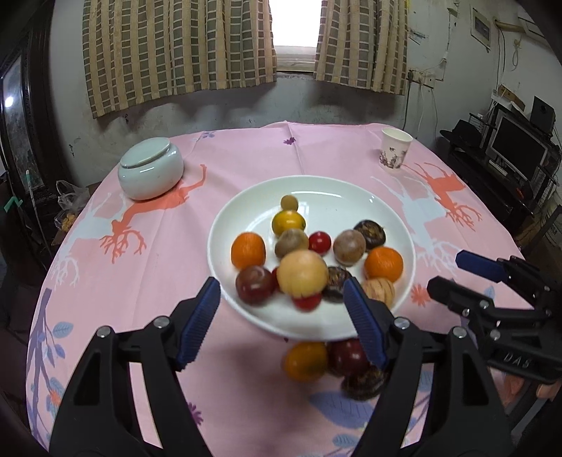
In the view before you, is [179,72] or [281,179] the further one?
[179,72]

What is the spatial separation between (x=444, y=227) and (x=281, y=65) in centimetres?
90.0

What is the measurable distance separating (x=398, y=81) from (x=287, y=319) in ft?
3.48

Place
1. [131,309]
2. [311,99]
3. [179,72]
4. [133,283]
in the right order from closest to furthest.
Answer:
[131,309], [133,283], [179,72], [311,99]

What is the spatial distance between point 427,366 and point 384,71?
1016 millimetres

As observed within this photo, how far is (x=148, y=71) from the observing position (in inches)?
25.46

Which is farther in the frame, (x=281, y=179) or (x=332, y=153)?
(x=332, y=153)

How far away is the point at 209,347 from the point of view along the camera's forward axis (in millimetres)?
184

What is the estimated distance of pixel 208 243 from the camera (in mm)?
237

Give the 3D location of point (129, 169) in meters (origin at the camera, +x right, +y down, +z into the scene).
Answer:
(-0.267, -0.094, 0.304)

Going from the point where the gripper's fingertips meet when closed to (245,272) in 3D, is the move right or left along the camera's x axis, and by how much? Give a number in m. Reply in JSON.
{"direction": "left", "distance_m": 0.033}

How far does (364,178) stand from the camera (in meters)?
0.39

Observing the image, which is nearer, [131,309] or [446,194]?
[131,309]

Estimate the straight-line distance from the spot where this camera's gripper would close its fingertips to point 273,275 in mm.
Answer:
86

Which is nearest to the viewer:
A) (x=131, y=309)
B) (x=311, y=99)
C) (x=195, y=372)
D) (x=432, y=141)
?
(x=195, y=372)

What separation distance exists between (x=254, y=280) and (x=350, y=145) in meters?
0.43

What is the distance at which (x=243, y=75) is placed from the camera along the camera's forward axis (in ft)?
2.31

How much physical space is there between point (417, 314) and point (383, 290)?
0.09 metres

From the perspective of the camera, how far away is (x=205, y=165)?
0.41 meters

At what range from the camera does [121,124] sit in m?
0.80

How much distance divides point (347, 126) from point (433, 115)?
2.924ft

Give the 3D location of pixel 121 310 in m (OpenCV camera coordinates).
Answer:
(-0.194, 0.106, 0.194)

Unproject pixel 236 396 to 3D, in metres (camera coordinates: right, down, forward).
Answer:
(-0.041, 0.160, 0.150)

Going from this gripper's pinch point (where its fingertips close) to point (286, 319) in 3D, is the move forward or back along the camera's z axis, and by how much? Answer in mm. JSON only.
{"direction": "forward", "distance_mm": 68}

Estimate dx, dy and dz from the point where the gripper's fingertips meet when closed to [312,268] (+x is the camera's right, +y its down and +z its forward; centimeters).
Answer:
(2.6, 0.3, 4.5)

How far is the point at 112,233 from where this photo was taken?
0.28 metres

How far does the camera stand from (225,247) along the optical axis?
25.8 cm
